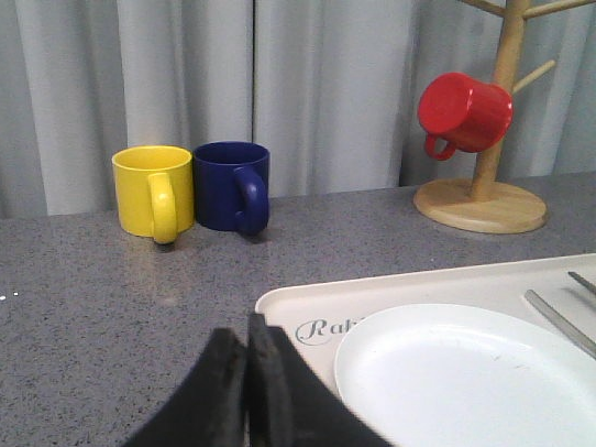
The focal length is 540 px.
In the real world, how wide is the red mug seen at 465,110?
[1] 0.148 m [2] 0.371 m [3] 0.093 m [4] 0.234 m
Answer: 3
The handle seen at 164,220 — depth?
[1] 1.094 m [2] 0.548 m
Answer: 2
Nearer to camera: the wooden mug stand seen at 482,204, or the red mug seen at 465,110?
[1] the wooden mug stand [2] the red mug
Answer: 2
